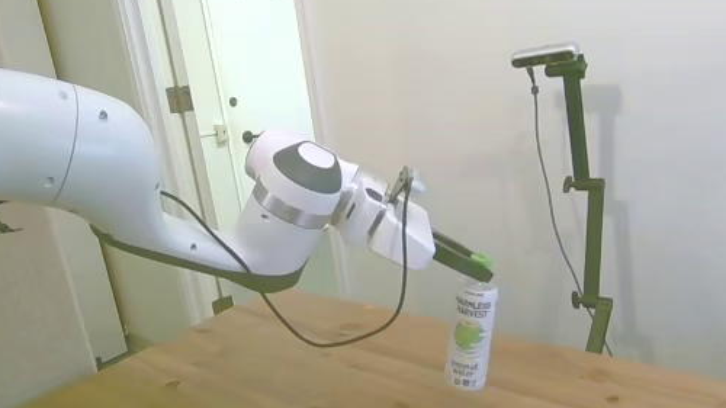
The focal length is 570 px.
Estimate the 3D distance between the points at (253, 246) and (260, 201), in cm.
5.3
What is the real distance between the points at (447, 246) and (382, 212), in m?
0.118
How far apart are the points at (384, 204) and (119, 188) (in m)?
0.319
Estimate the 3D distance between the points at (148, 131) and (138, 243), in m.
0.113
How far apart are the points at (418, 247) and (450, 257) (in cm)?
9.2
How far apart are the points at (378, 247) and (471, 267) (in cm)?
14.8
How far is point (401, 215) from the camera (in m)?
0.755
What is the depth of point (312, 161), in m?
0.645
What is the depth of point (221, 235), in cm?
66.7
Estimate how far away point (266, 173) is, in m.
0.642
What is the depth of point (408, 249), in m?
0.674
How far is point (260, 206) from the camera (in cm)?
64.5
